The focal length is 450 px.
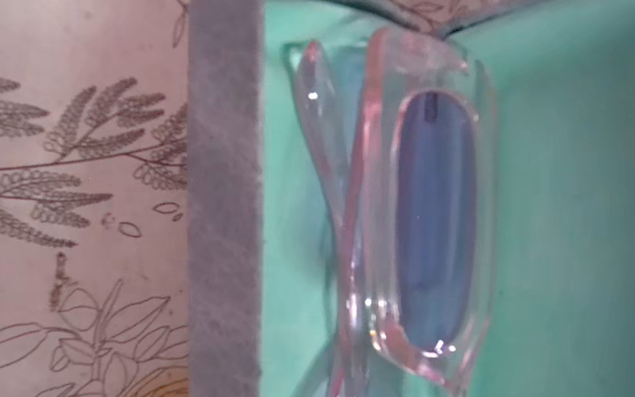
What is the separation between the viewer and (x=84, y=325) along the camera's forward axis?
0.101m

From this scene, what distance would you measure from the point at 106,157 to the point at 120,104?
12 millimetres

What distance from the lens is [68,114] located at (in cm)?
9.6

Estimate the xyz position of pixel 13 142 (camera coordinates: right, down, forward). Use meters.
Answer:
(-0.068, -0.012, 0.092)

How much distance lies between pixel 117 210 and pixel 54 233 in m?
0.015

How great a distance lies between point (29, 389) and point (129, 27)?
8.4 cm

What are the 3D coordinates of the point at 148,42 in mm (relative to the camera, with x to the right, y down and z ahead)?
(-40, -34, 103)

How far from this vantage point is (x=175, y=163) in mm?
107

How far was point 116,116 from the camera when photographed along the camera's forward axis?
0.330 feet

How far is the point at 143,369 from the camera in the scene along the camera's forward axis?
0.353 ft

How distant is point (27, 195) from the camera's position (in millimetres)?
94

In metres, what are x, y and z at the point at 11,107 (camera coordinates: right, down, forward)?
(-0.068, -0.019, 0.091)

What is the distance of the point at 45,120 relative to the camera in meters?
0.094

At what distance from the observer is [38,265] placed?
95 mm

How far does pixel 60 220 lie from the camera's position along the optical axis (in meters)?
0.097
